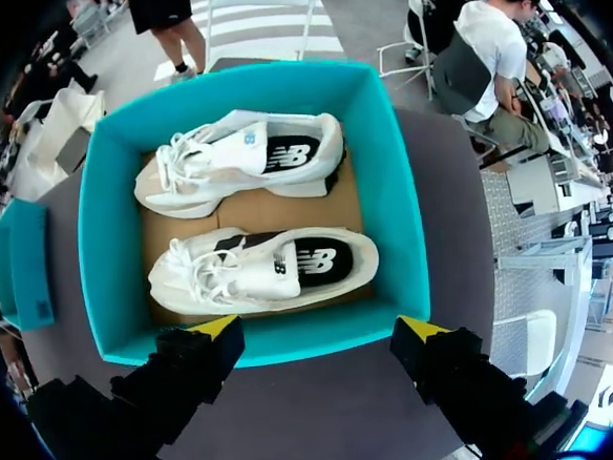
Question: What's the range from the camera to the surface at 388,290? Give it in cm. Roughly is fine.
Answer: 26 cm

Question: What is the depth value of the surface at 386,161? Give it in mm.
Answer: 226 mm

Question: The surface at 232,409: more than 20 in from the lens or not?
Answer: no

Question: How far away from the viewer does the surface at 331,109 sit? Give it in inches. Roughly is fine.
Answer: 12 in

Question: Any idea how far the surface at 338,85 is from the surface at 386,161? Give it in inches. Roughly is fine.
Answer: 5 in

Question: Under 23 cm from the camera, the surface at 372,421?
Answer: no

